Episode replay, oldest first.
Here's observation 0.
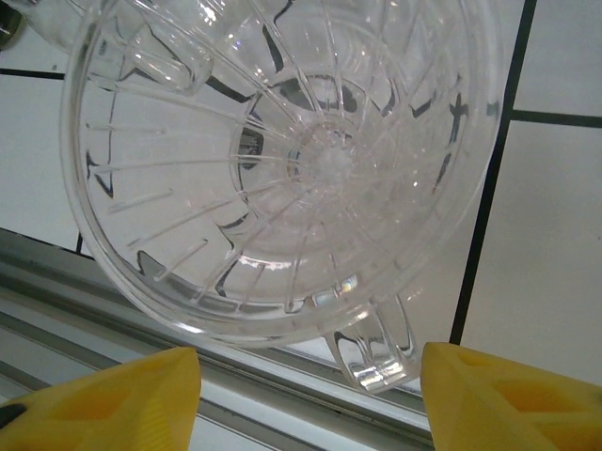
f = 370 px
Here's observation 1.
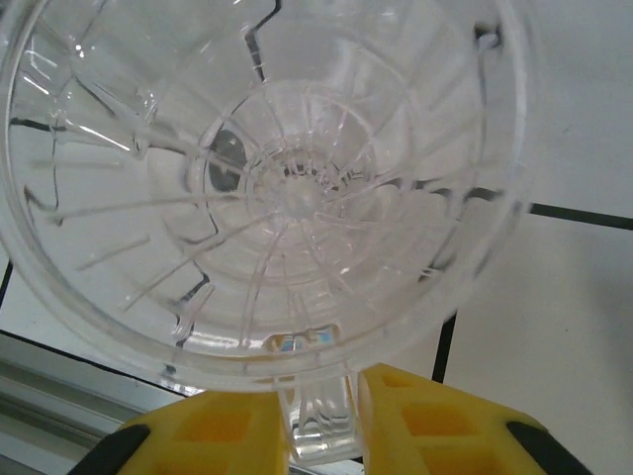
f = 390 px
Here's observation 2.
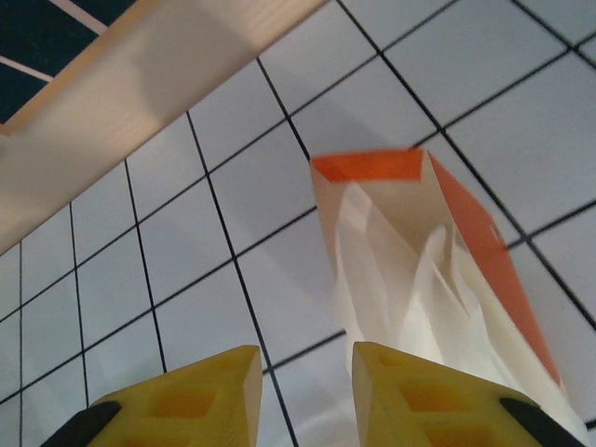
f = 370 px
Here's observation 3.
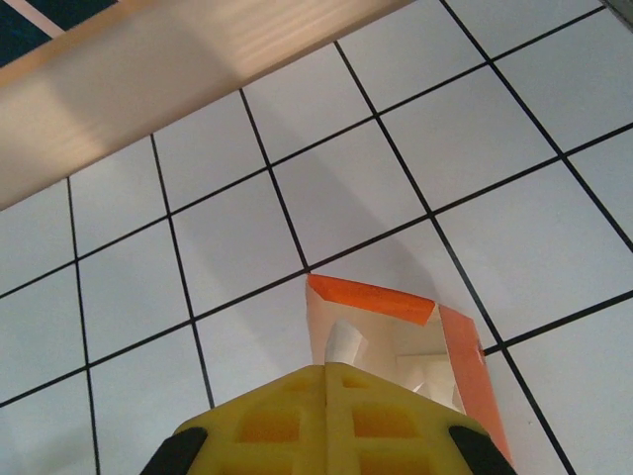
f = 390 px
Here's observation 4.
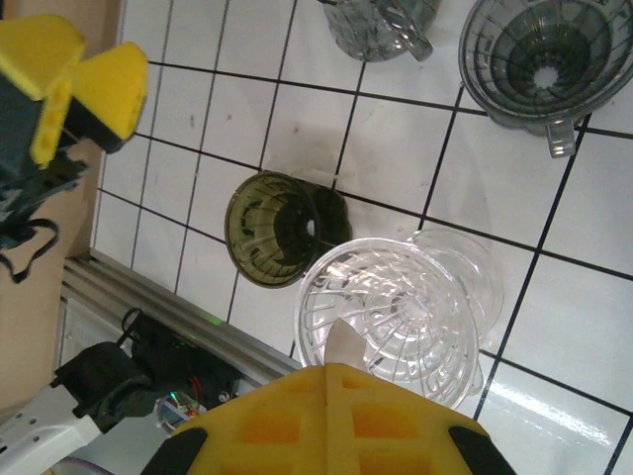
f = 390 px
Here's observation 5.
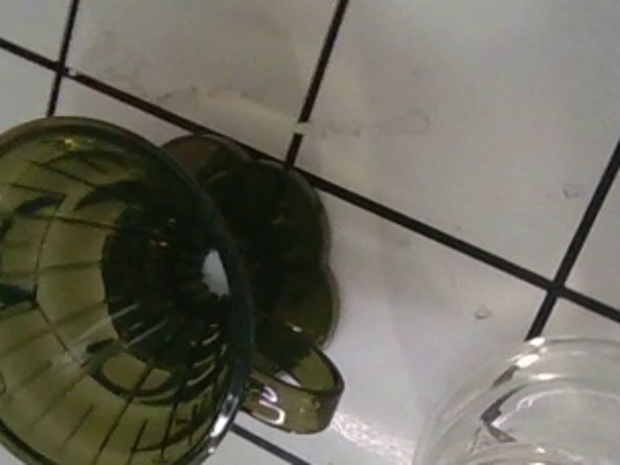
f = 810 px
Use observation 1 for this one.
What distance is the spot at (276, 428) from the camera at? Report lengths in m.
About 0.064m
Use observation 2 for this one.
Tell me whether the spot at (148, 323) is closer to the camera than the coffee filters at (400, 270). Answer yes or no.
No
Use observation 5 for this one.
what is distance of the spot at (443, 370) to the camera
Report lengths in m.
About 0.270m
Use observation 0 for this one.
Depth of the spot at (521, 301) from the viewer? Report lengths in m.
About 0.131m
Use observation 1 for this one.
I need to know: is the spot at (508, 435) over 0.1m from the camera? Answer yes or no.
No
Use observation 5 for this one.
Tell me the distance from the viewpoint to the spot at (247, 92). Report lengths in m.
About 0.288m
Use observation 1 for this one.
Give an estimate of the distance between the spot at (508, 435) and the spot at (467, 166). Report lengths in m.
About 0.107m
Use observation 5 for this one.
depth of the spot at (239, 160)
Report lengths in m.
About 0.282m
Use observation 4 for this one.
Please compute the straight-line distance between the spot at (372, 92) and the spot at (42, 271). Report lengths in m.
About 0.615m
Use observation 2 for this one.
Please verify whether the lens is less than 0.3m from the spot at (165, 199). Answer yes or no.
No
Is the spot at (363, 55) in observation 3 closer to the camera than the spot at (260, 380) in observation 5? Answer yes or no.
No
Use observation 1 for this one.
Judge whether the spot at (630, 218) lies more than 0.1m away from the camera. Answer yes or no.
Yes
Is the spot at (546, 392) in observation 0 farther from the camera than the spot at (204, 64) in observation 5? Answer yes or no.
No
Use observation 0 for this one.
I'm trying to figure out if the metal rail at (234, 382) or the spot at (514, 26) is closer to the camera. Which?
The spot at (514, 26)
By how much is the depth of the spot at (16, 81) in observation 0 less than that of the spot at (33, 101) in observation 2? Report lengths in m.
0.125m
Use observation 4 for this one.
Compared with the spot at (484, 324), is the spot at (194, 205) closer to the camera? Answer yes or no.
No
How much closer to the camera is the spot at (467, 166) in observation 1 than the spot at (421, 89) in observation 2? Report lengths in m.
0.150m
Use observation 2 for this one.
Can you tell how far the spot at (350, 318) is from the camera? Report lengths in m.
About 0.146m
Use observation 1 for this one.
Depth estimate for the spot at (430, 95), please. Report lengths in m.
About 0.156m
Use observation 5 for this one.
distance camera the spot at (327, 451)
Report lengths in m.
About 0.290m
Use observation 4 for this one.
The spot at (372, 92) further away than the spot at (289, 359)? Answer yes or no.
No
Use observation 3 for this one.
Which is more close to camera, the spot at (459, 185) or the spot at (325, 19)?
The spot at (459, 185)
